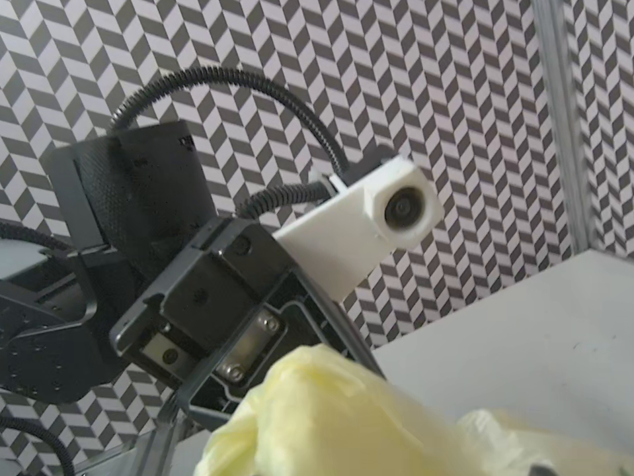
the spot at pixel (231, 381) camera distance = 6.9 in
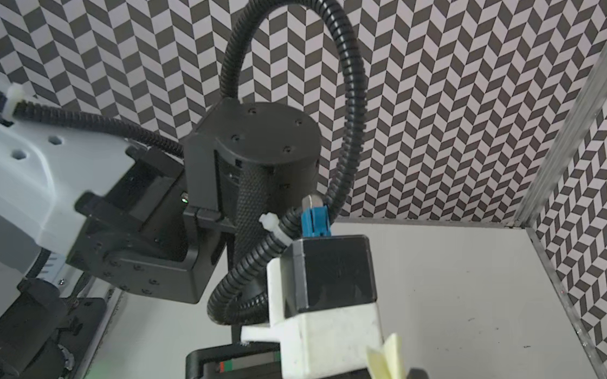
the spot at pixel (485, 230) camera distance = 27.4 in
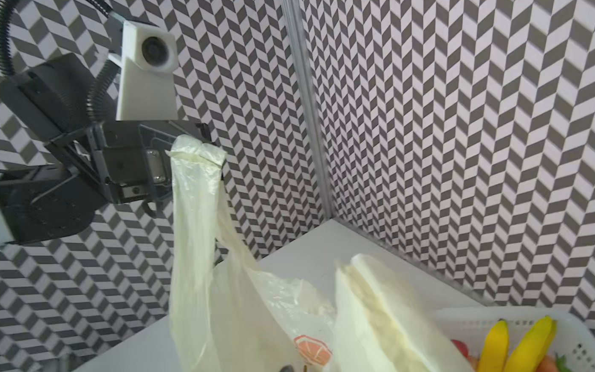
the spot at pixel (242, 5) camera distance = 29.0 in
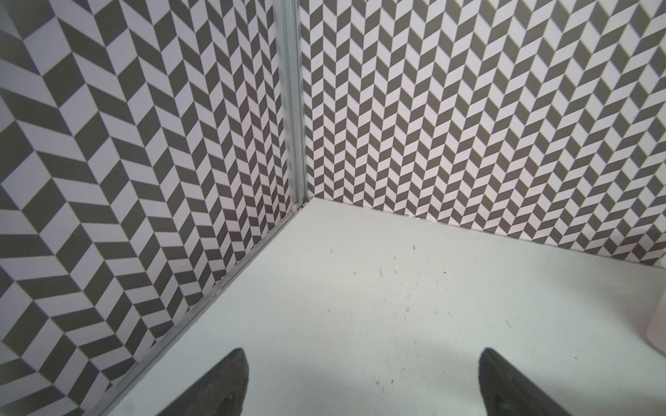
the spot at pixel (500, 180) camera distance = 18.9 in
